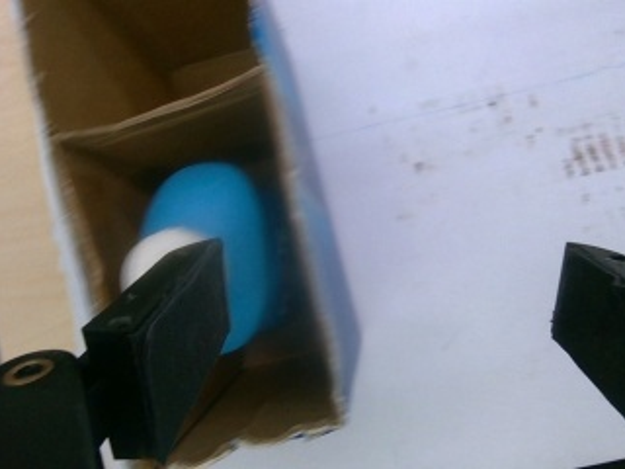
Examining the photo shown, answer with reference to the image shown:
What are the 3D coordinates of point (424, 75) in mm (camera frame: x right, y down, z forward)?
(90, -127, 332)

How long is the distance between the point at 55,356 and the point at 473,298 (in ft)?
1.008

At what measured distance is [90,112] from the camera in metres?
0.223

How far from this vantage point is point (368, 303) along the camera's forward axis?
0.336 metres

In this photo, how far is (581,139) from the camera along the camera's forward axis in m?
0.315

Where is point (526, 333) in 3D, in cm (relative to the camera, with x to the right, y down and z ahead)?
(16.8, 7.7, 31.8)

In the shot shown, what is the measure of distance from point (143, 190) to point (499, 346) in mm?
277

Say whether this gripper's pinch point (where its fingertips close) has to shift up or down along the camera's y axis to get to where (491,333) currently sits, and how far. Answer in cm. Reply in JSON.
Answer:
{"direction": "down", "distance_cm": 7.0}

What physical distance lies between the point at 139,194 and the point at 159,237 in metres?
0.103

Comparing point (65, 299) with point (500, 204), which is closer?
point (500, 204)

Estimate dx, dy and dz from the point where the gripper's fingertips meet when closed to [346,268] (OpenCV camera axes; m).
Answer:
(0.009, 0.020, 0.226)

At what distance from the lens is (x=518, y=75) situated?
12.68 inches

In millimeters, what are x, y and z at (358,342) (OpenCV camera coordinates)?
(37, 86, 337)

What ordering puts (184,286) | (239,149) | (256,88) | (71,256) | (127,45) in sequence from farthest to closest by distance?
1. (71,256)
2. (127,45)
3. (239,149)
4. (256,88)
5. (184,286)

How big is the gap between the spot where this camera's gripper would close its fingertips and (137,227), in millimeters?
165

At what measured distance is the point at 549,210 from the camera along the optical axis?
1.041ft

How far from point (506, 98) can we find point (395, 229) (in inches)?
5.36

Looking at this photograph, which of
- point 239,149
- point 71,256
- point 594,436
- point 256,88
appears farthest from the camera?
point 71,256

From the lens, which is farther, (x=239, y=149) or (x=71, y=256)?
(x=71, y=256)

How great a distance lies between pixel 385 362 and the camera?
33.3cm

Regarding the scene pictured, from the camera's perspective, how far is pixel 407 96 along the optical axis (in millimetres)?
334

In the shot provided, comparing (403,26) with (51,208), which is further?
(51,208)

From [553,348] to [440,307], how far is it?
0.094 m

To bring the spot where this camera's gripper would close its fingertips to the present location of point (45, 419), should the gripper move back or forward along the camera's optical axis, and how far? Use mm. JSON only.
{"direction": "back", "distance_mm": 56}

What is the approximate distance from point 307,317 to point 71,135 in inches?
8.21

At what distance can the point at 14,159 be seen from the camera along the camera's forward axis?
39.5 cm

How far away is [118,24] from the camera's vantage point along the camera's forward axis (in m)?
0.273
